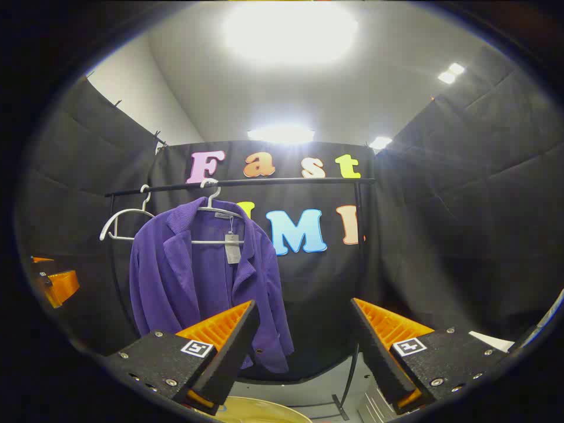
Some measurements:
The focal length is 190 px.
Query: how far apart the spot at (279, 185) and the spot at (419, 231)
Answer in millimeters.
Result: Approximately 856 mm.
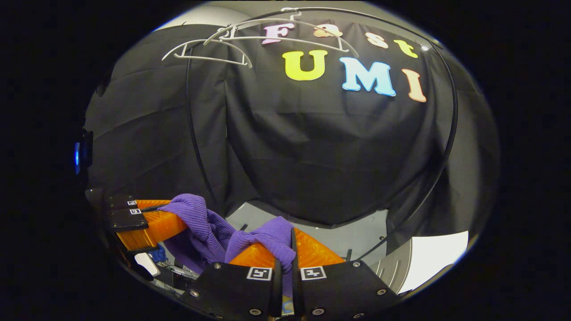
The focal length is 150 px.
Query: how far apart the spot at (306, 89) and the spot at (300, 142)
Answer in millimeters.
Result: Approximately 387 mm.
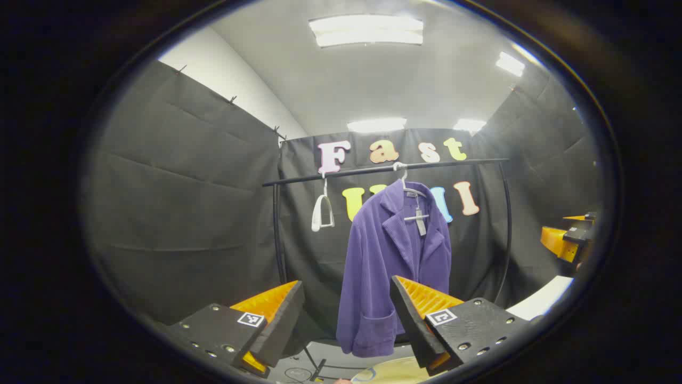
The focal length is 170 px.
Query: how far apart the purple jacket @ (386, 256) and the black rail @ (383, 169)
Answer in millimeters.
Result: Approximately 303 mm.
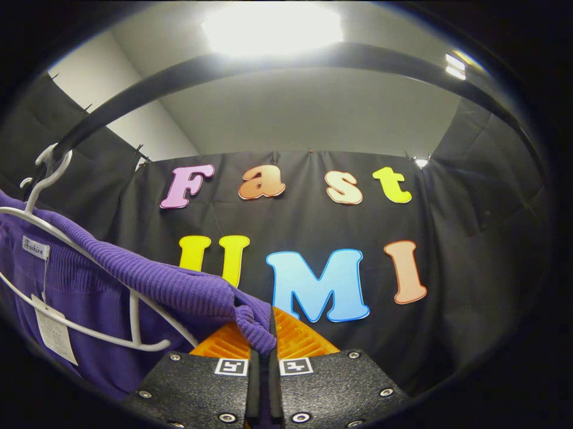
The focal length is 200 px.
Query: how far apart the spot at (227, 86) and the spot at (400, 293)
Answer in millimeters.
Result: Approximately 2284 mm.
